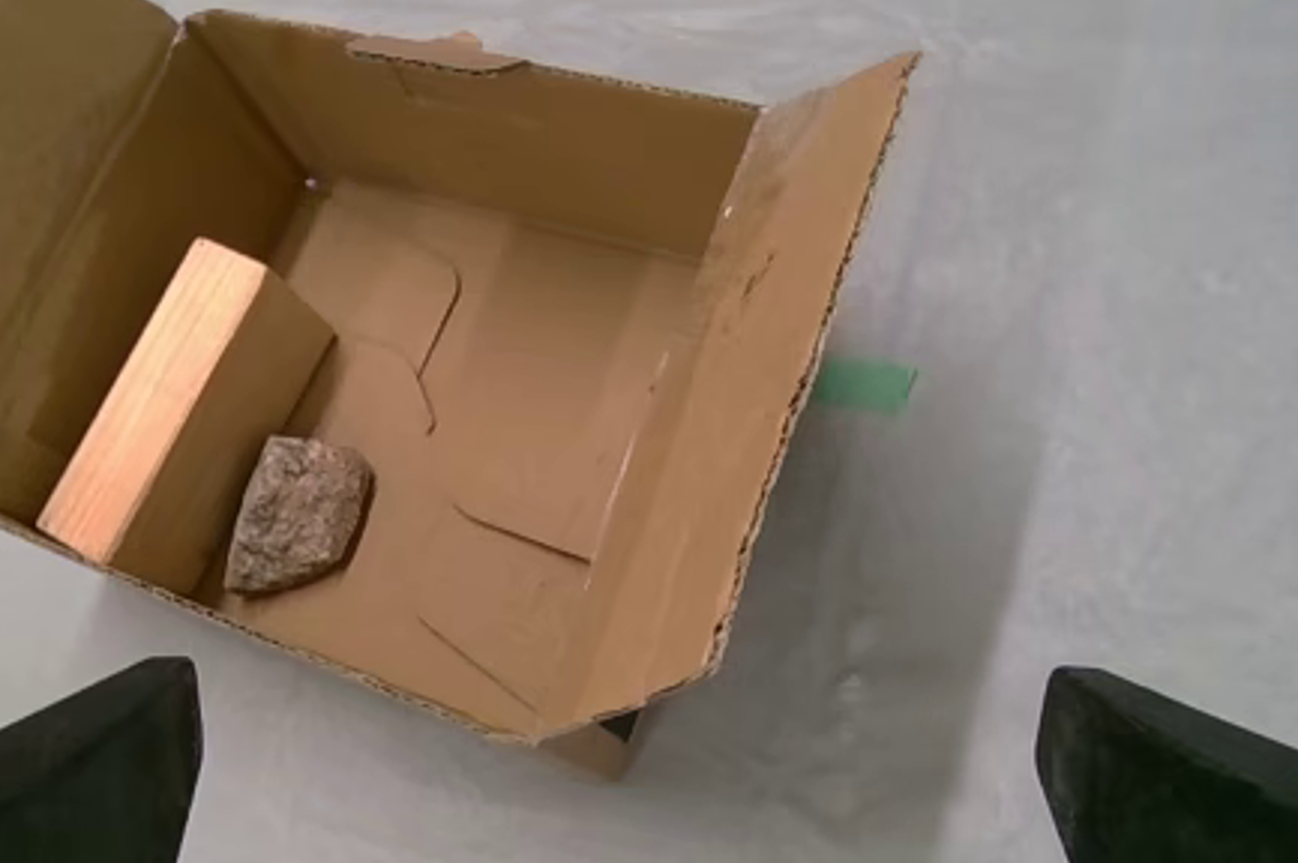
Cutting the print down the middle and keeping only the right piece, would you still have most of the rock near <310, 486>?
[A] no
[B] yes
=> A
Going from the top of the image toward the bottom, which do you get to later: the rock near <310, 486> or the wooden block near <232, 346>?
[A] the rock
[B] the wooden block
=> A
